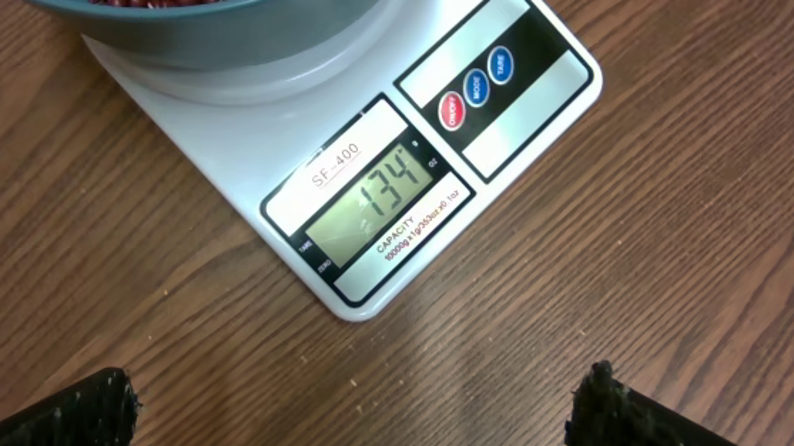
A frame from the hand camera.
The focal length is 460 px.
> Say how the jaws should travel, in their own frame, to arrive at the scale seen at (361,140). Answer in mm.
Shift 1 millimeter to the right, 25 millimeters up and 107 millimeters forward.
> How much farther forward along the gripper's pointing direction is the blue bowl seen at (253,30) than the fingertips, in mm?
60 millimeters in the pointing direction.
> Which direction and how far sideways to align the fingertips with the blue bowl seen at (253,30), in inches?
Estimate: 1.1 inches to the left.
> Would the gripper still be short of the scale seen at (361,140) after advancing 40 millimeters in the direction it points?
Yes.
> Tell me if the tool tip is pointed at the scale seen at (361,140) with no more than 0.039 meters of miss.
Yes.
